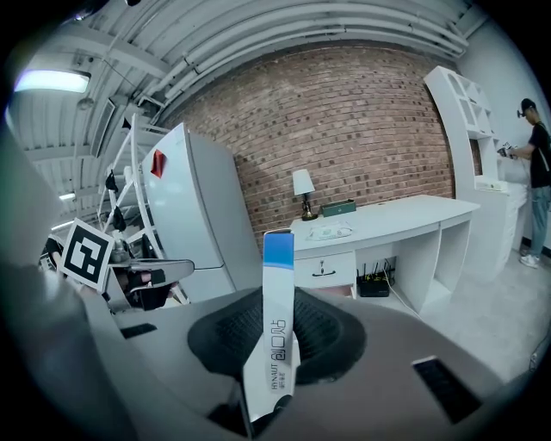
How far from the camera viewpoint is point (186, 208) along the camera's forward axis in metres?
0.660

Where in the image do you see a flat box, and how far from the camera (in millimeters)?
(276,301), 91 millimeters

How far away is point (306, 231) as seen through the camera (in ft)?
2.576

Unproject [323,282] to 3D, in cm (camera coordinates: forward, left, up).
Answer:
(65.7, -25.0, -33.4)

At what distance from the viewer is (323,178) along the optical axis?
1.066 metres

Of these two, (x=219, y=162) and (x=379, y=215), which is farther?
(x=219, y=162)

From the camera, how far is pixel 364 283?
1075 millimetres

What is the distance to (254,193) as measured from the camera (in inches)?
48.24

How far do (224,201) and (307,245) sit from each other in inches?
25.58

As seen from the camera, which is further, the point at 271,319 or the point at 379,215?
the point at 379,215

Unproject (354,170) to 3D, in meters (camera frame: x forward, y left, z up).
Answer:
(0.992, -0.659, 0.431)

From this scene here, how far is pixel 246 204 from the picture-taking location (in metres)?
1.267

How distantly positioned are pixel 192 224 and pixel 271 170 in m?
0.801

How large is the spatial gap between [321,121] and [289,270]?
4.273 feet

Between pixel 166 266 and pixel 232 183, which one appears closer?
pixel 166 266

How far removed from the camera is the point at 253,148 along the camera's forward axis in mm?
1129

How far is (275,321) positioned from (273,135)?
1300 mm

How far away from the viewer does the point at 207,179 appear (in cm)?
75.1
